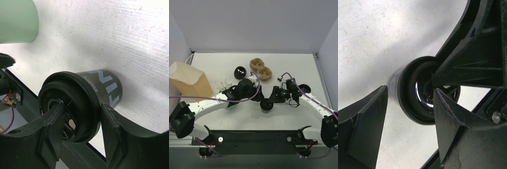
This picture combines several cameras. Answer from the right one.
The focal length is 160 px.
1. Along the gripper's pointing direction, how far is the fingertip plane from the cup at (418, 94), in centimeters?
1.8 cm.
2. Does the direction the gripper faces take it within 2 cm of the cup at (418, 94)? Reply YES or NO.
NO.
